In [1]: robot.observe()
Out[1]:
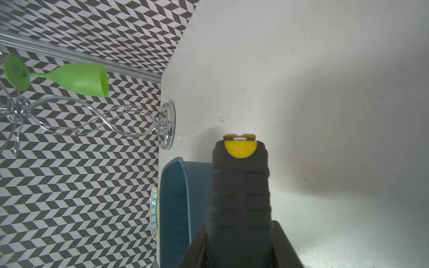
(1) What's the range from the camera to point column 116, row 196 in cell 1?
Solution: It's about 62 cm away.
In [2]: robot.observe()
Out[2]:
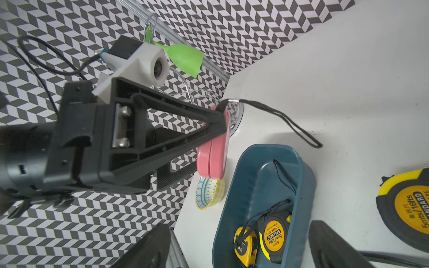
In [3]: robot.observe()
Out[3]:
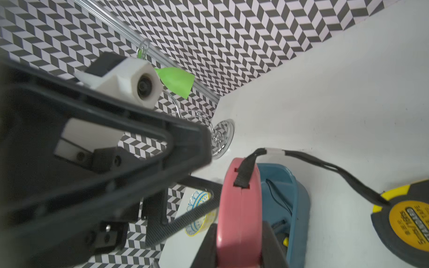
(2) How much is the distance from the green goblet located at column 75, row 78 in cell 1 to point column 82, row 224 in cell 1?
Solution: 45 cm
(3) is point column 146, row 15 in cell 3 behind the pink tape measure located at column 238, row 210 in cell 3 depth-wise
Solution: Yes
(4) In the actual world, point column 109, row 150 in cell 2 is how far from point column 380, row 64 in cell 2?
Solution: About 38 cm apart.
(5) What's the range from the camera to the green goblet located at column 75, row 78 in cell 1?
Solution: Estimated at 41 cm.
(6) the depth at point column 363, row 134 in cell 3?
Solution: Depth: 23 cm.
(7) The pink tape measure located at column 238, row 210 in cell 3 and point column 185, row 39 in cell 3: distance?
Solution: roughly 61 cm
